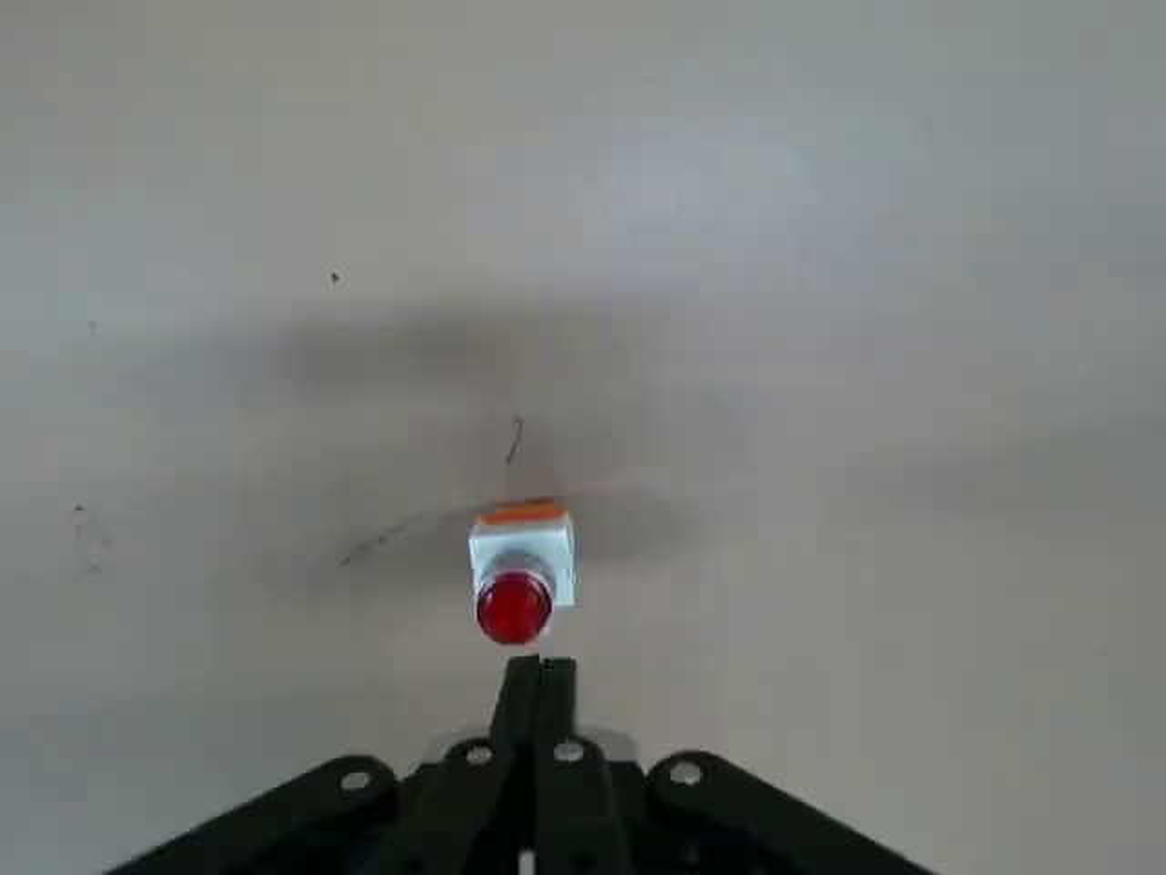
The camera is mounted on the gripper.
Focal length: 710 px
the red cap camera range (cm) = 23
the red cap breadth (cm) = 2
